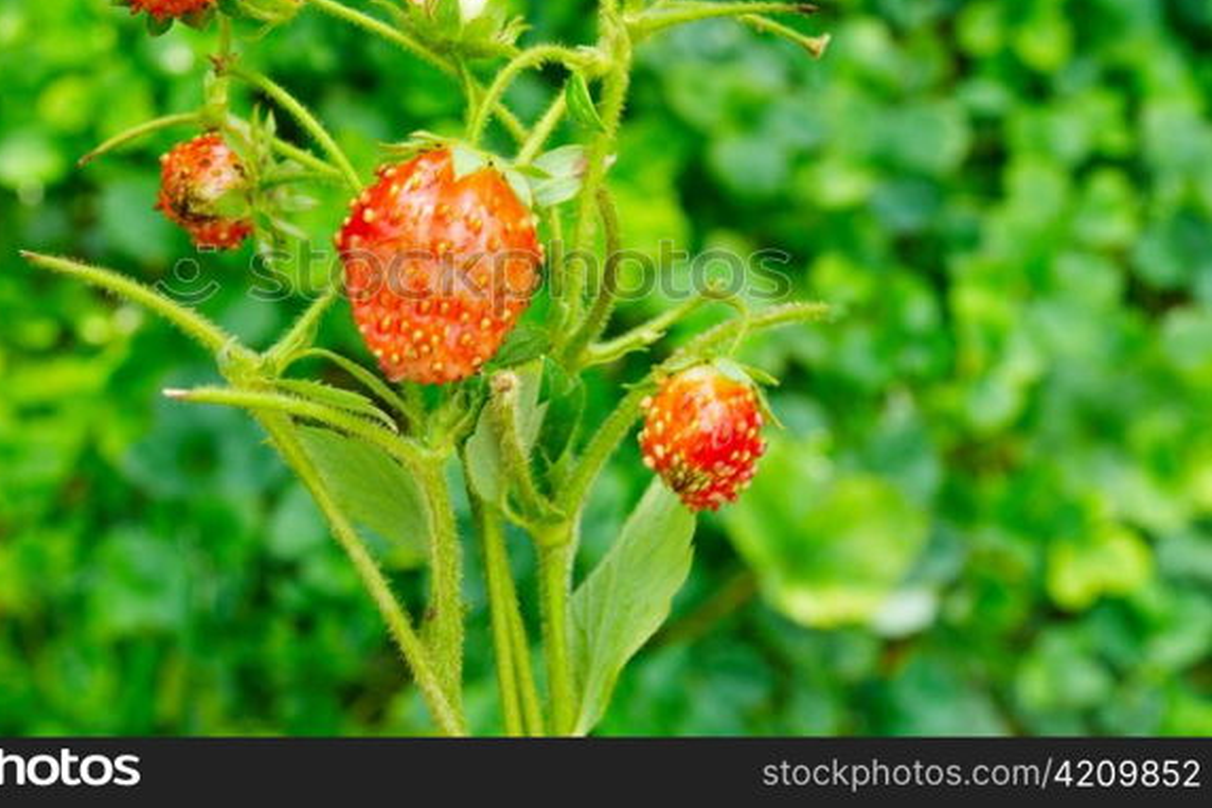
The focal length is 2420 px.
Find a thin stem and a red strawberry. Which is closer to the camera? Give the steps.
Thin stem: pixel (365, 573), depth ≈ 20.8 cm
Red strawberry: pixel (437, 268), depth ≈ 18.4 cm
Depths: 18.4 < 20.8
Closer: red strawberry
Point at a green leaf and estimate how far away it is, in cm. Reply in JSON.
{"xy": [628, 596], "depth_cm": 22.2}
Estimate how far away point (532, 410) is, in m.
0.21
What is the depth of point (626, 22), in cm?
20.0
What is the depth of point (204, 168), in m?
0.20
